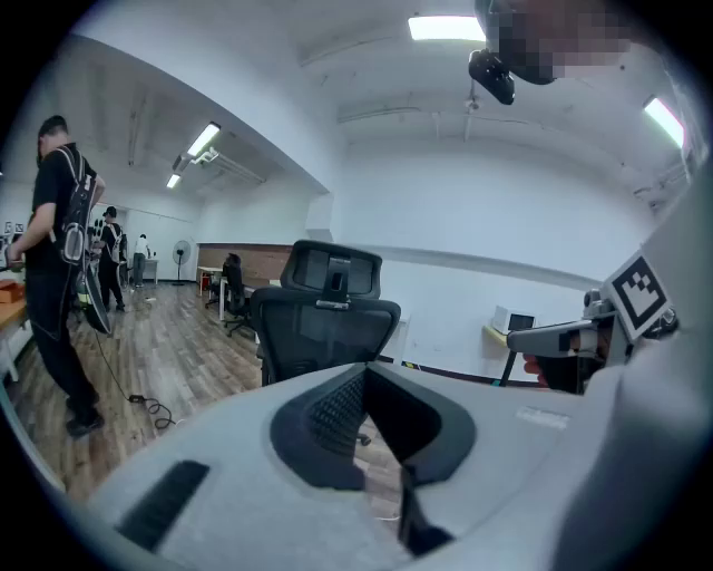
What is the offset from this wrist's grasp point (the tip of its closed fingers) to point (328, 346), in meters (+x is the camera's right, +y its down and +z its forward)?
(-0.119, 0.170, 0.467)

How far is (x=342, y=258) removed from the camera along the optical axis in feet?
1.516

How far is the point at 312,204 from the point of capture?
7.215 ft

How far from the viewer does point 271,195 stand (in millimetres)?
2868

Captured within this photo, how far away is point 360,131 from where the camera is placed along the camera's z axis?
191.5 centimetres

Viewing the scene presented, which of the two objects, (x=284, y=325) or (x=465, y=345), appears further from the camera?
(x=465, y=345)

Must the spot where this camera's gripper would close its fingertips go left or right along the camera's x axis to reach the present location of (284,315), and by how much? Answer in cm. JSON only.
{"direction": "left", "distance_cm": 24.3}

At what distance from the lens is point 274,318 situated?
0.497m

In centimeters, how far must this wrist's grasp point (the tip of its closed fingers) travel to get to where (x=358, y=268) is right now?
43.3

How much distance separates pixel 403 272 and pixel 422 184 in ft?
3.689

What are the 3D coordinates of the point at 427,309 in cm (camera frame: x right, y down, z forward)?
(83.1, 31.2, 195.8)

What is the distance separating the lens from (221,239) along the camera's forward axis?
11.618 feet

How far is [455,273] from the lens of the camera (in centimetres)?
182.7

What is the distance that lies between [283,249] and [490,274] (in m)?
3.170

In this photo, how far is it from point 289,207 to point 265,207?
684 millimetres

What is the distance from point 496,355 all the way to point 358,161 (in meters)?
3.181

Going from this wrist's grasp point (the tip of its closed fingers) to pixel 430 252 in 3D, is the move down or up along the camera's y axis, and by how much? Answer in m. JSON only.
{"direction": "up", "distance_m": 0.421}

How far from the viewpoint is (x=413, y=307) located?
201.8 cm

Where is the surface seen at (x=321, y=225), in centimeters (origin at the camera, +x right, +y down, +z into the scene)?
(-50.0, -77.2, 213.3)

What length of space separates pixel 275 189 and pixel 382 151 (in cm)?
213.4

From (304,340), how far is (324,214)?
1.943m

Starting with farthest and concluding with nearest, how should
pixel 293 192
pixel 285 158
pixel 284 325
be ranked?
pixel 293 192 > pixel 285 158 > pixel 284 325

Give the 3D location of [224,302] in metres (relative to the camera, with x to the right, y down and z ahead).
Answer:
(-2.265, 0.317, 2.381)

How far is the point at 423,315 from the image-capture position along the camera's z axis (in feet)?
6.474

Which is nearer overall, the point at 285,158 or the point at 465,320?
the point at 285,158

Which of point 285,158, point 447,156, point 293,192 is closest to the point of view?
point 285,158
